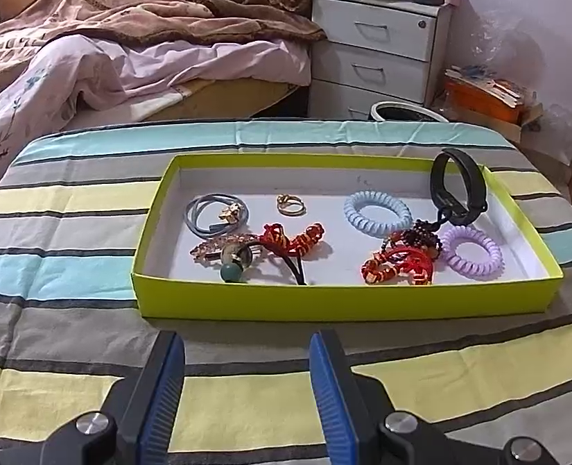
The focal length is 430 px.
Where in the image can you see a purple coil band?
(472,251)

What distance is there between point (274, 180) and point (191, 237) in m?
0.09

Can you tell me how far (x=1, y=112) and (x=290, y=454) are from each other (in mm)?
658

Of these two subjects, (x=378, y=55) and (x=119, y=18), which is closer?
(x=119, y=18)

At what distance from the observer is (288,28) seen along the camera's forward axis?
1.19 meters

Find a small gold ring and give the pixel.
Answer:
(290, 203)

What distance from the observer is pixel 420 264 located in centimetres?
27.0

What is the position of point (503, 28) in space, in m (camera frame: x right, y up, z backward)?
(0.846, 0.767, -1.341)

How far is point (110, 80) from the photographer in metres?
0.78

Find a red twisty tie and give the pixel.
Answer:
(295, 245)

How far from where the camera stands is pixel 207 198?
34.5 centimetres

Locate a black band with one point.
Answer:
[460, 187]

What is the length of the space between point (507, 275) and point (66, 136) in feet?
1.52

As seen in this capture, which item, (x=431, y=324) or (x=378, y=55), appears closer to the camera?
(x=431, y=324)

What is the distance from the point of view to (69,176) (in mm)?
373

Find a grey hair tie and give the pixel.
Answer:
(215, 209)

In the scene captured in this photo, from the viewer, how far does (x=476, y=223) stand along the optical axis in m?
0.34

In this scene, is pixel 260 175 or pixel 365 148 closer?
pixel 260 175

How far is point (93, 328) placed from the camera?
23.4cm

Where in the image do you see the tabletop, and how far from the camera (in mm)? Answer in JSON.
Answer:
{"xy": [48, 371], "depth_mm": 204}

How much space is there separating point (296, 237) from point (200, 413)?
0.14 m

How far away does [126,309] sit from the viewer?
249 millimetres

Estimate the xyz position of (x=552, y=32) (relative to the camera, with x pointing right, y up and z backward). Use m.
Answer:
(1.023, 0.742, -1.246)
